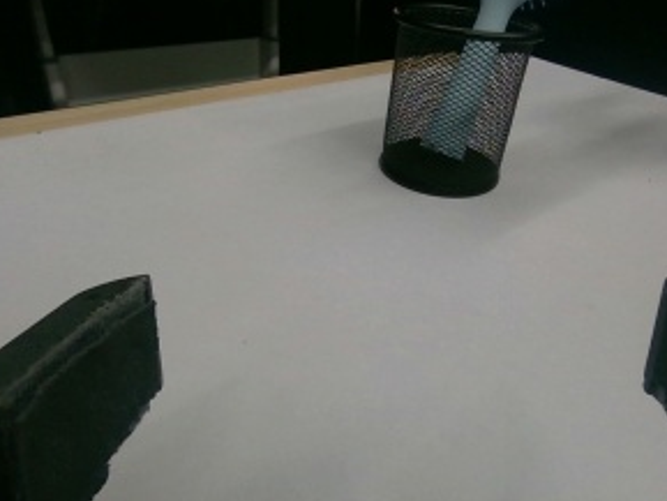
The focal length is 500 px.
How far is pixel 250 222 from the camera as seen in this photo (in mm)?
278

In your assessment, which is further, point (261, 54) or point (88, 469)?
point (261, 54)

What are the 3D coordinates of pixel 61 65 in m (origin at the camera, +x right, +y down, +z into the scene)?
(-0.804, -0.546, 1.526)

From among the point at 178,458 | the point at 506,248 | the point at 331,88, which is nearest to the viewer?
the point at 178,458

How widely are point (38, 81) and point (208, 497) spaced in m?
1.660

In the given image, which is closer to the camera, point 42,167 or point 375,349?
point 375,349

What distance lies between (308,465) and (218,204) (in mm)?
172

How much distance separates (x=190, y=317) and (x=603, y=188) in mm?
299

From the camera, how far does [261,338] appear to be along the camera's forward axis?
0.208 metres

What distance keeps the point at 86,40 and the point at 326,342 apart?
5.460ft

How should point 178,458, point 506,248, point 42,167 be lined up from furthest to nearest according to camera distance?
point 42,167
point 506,248
point 178,458

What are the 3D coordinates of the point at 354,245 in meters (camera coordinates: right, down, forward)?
(0.011, -0.002, 0.268)

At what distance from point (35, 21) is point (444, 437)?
5.403 feet

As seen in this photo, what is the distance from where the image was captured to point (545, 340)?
218mm

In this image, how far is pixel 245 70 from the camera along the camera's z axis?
6.347 feet

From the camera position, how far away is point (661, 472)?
0.168 metres

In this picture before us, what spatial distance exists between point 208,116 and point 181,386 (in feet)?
0.878

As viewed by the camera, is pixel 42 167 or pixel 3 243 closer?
pixel 3 243

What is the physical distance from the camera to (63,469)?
6.4cm

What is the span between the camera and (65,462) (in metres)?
0.064

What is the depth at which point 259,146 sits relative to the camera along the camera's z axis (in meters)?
0.362

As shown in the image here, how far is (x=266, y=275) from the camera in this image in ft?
0.793

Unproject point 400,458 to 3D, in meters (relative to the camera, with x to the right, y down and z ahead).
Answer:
(0.023, 0.070, 0.166)
